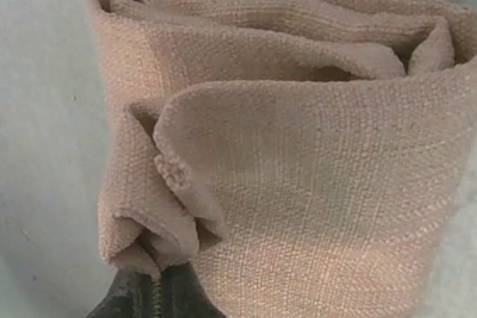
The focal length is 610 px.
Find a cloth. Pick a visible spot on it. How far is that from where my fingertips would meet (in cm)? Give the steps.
Where the fingertips would meet: pixel (158, 259), depth ~ 14.9 cm
Cloth: pixel (298, 93), depth ~ 11.2 cm
Ahead = object depth - fingertip depth = 11.2 - 14.9 = -3.7 cm
Right of the fingertips ~ 2.6 cm
Down from the fingertips ~ -3.5 cm
Straight-line distance = sqrt(ahead**2 + right**2 + down**2) = sqrt((-3.7)**2 + 2.6**2 + (-3.5)**2) = 5.7 cm
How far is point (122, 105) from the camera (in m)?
0.139
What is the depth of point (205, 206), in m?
0.134
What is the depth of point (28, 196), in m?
0.222
